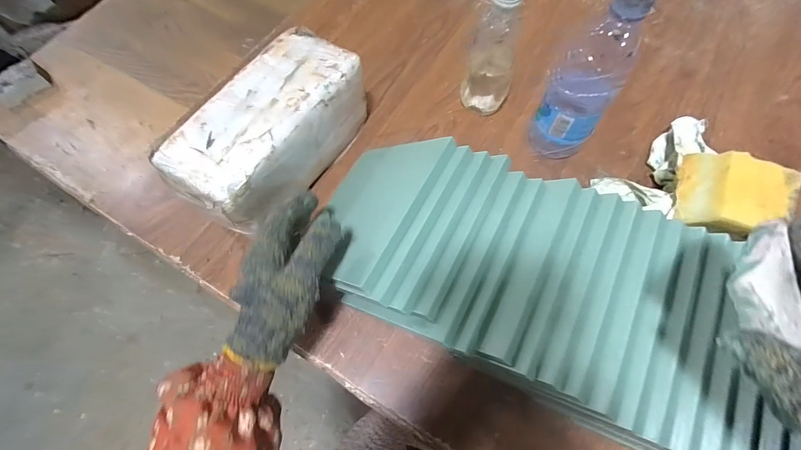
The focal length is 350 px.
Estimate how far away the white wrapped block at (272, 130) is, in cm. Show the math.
Edge pixels: (191, 201), (356, 54)
Actual size ≈ 25.4 cm
Size in pixels = √((356 − 191)² + (201 − 54)²) = 221 px
Depth = focal length × actual size / size in pixels = 350 × 25.4 / 221 = 40.2 cm
